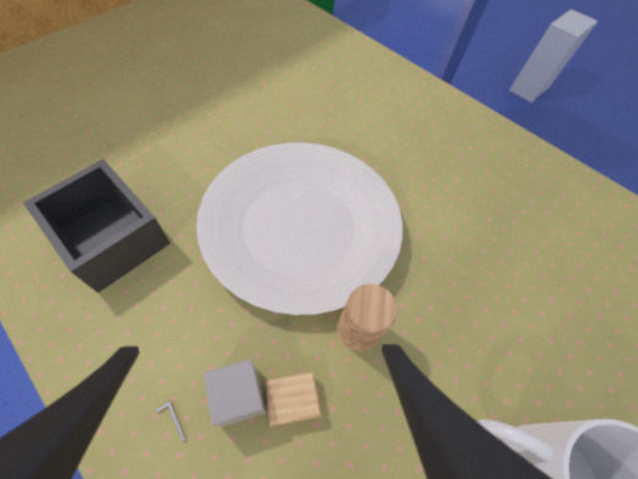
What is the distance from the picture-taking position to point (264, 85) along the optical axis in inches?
19.44

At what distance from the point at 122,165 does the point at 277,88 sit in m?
0.235

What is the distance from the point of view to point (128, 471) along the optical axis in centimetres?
24.8

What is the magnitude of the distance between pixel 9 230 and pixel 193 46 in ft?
1.204

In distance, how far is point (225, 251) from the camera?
33.9 centimetres

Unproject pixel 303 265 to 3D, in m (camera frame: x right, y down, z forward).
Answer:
(-0.017, 0.027, 0.348)

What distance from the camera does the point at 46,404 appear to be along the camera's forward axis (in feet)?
0.870

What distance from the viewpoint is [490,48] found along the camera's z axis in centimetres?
223.6

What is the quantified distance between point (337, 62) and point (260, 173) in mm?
250

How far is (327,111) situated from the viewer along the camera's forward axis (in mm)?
475

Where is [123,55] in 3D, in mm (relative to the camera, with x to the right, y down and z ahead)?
(-295, -276, 508)

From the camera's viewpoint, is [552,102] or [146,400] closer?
[146,400]

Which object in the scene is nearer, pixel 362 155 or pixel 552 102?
pixel 362 155

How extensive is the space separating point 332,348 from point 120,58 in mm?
516

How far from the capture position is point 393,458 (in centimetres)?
27.1

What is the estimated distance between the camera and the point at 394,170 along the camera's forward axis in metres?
0.429
